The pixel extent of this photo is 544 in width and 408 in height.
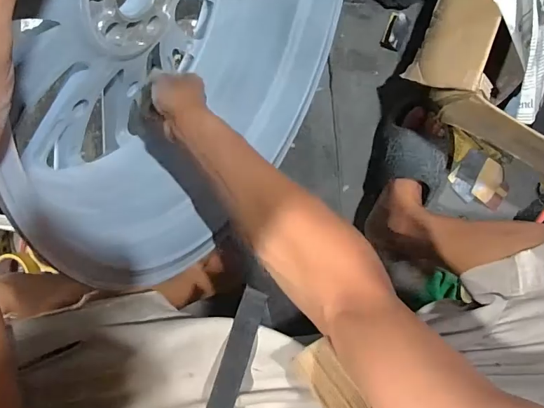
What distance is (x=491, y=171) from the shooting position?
0.680 metres

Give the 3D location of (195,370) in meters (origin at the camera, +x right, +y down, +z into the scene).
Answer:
(-0.066, 0.152, 0.366)

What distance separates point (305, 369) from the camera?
33.8cm

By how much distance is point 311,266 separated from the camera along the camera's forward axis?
0.367m

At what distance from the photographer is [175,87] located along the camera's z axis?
17.41 inches

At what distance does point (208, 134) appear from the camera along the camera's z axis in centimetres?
41.7

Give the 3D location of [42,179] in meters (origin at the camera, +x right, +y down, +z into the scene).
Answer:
(-0.250, -0.022, 0.424)

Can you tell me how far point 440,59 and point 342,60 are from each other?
0.605 feet

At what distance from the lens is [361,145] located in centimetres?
70.0

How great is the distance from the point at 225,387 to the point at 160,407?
0.208 feet

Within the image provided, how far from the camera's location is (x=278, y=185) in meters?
0.392

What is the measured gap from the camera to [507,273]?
1.238 feet

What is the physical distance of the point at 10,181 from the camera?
0.195 m

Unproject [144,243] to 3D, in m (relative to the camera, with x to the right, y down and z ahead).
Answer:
(-0.126, 0.041, 0.417)
